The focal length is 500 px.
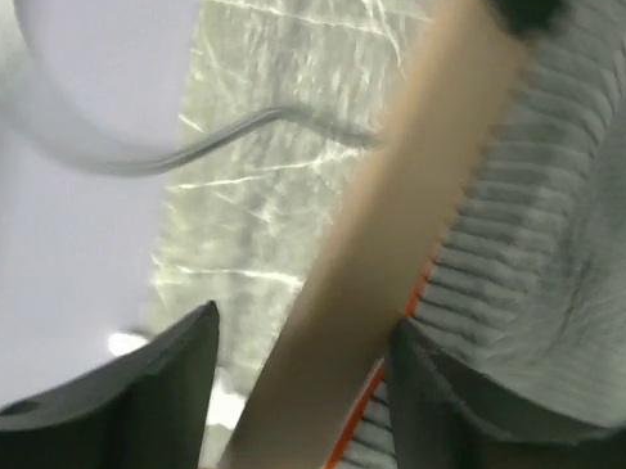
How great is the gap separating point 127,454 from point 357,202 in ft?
0.224

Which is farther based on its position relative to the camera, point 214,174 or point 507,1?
point 214,174

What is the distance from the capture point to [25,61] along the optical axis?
0.514m

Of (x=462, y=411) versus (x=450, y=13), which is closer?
(x=462, y=411)

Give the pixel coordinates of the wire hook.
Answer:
(53, 140)

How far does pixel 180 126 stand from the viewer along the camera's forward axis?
632 mm

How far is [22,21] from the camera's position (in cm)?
50.7

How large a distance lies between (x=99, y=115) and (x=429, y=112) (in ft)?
1.775

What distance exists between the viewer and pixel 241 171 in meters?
0.543

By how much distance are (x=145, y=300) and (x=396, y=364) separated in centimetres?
57.3

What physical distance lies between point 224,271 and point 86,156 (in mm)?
206

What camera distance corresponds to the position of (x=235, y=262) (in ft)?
1.745

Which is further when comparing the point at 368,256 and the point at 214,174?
the point at 214,174

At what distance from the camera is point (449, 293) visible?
0.454 feet

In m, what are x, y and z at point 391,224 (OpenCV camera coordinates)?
(0.018, -0.002, 0.119)

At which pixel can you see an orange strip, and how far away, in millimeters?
[342, 441], 136 millimeters

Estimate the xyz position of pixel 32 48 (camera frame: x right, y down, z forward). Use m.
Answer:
(-0.283, -0.188, 0.517)

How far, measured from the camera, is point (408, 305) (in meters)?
0.127

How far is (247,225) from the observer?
52.7 centimetres
